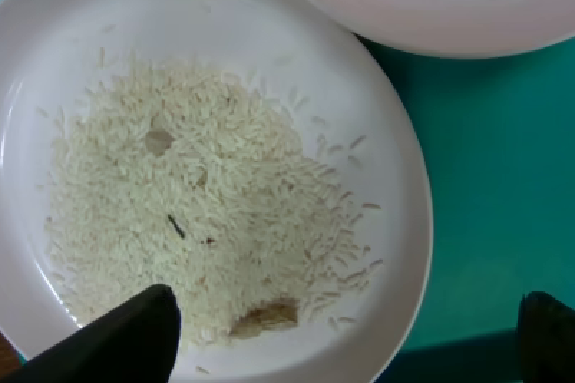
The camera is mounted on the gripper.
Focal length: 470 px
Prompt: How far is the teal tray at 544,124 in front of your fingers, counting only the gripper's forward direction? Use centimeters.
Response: Close to 7.6 cm.

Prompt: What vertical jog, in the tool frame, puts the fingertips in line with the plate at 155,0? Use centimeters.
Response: You'd move 4.7 cm up.

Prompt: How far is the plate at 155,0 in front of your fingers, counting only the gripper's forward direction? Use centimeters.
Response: Close to 9.3 cm.

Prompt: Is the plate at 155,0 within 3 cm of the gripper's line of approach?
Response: no

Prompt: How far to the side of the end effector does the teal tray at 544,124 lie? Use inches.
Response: Close to 2.7 in right.

